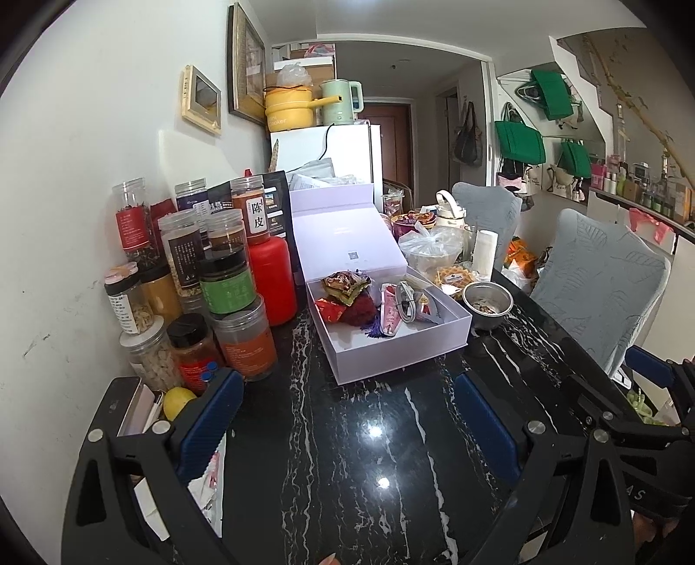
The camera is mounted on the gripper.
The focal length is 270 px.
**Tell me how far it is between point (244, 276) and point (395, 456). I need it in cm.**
27.9 cm

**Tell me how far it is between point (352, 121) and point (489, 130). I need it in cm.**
132.1 cm

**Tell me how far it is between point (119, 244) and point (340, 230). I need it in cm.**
46.0 cm

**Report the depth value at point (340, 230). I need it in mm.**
603 mm

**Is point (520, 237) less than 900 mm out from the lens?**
no

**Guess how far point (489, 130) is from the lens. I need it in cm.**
160.0 cm

